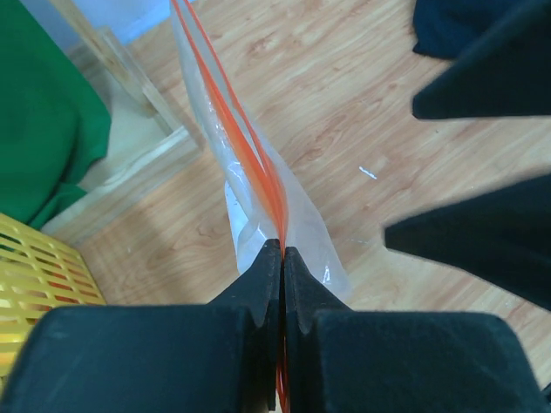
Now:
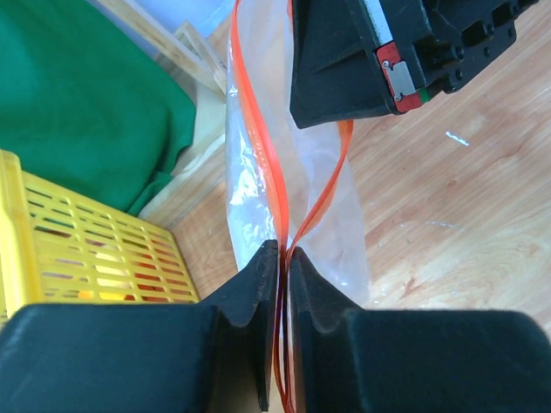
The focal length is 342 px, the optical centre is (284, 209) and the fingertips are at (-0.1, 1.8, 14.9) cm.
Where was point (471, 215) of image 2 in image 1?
[381, 234]
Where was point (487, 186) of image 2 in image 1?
[391, 210]
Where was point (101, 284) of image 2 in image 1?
[23, 308]
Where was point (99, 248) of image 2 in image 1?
[15, 267]
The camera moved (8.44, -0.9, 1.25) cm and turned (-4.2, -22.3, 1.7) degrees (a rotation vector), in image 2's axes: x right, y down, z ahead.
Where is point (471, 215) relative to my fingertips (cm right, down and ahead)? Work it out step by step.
Match in image 1: (381, 234)
Lens distortion: small
Corrected for the turn = (381, 234) rotated by (4.2, 22.3, -1.7) degrees = (552, 205)
Parallax in x = 552 − 471 = 81 px
Pixels from centre = 552 − 284 = 268 px
Depth = (focal length × move right − pixels from centre × move ahead) ÷ parallax = (342 × 8.44 − 268 × 1.25) ÷ 81 = (2886.48 − 335) ÷ 81 = 2551.48 ÷ 81 = 31.5 cm
Right of the camera ≈ 17.4 cm
Down from the camera ≈ 0.6 cm
From the fingertips = (right, down, depth) − fingertips = (17.4, 0.6, 31.5) − (-0.1, 1.8, 14.9) = (17.5, -1.2, 16.6) cm
Between the fingers? no
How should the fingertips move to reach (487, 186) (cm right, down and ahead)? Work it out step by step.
Match in image 1: (391, 210)
Lens distortion: small
Corrected for the turn = (391, 210) rotated by (4.2, 22.3, -1.7) degrees = (568, 175)
Parallax in x = 568 − 487 = 81 px
Pixels from centre = 568 − 284 = 284 px
Depth = (focal length × move right − pixels from centre × move ahead) ÷ parallax = (342 × 8.44 − 284 × 1.25) ÷ 81 = (2886.48 − 355) ÷ 81 = 2531.48 ÷ 81 = 31.3 cm
Right of the camera ≈ 18.8 cm
Down from the camera ≈ -2.2 cm
From the fingertips = (right, down, depth) − fingertips = (18.8, -2.2, 31.3) − (-0.1, 1.8, 14.9) = (18.9, -4.0, 16.4) cm
Between the fingers? no
